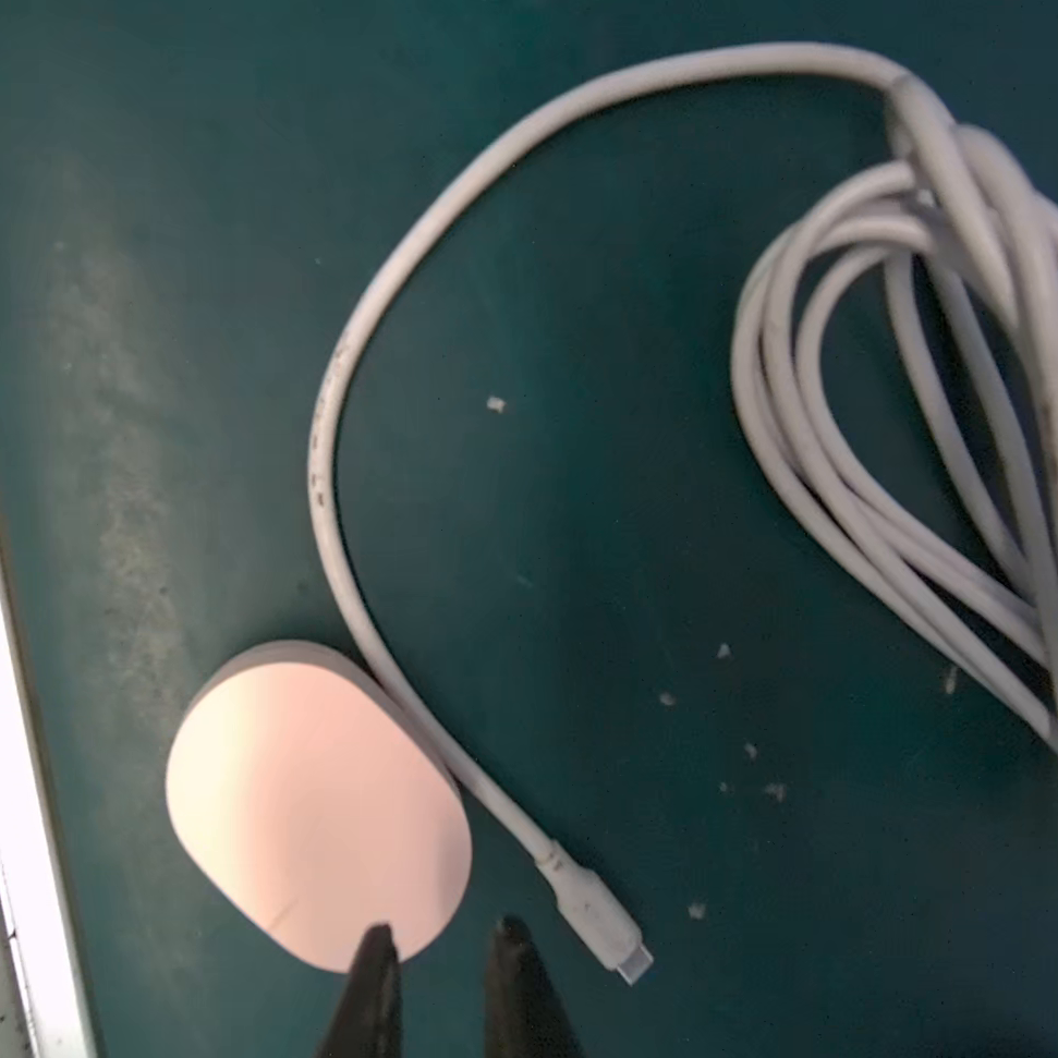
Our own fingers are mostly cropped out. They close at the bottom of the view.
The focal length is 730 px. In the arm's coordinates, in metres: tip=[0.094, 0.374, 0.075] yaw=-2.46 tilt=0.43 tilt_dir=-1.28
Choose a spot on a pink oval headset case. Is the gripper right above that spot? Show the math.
Pink oval headset case: at (314, 803)
Spot straight below the gripper: (422, 845)
Gap right in the image ≈ -0.019 m
Gap up in the image ≈ 0.008 m
Image right, in the arm's axes = (cos(yaw), sin(yaw)) = (cos(-2.46), sin(-2.46)) = (-0.777, -0.630)
Image up, in the arm's axes = (-sin(yaw), cos(yaw)) = (0.630, -0.777)
Move = gap right * image right + gap up * image up = -0.019 * (-0.777, -0.630) + 0.008 * (0.630, -0.777) = (0.020, 0.006) m
Goal = tip + move = (0.094, 0.374) + (0.020, 0.006) = (0.114, 0.380) m
Length of the move = sqrt(0.020^2 + 0.006^2) = 0.021 m
Lined up (within 0.02 m)? 0.021 >= 0.02, so no
